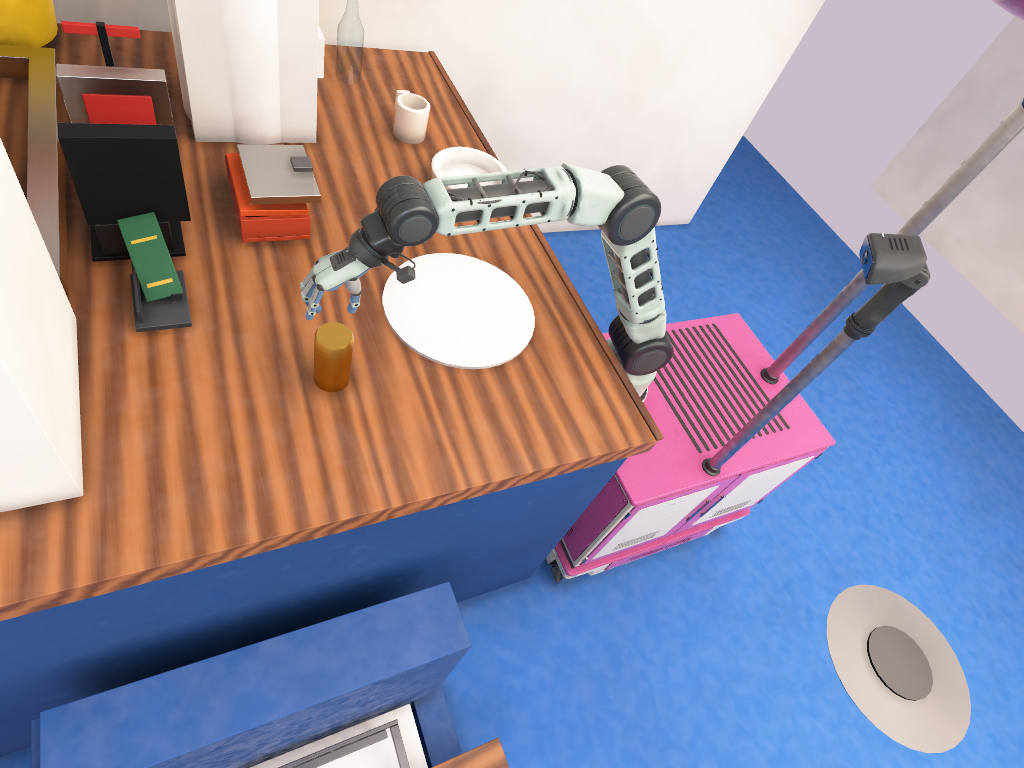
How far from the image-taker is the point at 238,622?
125.1cm

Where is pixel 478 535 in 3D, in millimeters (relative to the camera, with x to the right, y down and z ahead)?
(-77, 346, 1393)

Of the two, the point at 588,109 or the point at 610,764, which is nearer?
the point at 610,764

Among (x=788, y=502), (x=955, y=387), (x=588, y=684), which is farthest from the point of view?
(x=955, y=387)

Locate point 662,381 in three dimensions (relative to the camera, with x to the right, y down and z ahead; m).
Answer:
(0.430, -0.007, 1.744)

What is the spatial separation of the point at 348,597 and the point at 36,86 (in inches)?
52.31

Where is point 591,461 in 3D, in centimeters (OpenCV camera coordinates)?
(16.0, 15.6, 122.4)

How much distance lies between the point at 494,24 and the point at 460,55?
15.2 cm

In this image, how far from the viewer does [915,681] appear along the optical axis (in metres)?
1.029

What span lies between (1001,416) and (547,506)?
9.808ft

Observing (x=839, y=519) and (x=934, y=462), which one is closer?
(x=839, y=519)

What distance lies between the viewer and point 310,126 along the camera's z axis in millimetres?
1528

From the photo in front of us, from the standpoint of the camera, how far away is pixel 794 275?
3421mm

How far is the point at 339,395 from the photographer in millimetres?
1134

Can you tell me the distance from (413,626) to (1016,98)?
445.9 centimetres

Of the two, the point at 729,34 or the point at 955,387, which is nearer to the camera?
the point at 729,34

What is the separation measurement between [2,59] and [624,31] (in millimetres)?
1925

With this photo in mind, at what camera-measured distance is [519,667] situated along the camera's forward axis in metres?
1.771

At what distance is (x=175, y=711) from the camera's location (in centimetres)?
104.6

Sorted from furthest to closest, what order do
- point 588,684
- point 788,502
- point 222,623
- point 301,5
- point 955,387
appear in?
point 955,387
point 788,502
point 588,684
point 301,5
point 222,623

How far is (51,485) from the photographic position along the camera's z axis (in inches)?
34.01

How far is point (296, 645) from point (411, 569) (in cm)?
31.4

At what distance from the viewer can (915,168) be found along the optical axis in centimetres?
410.2
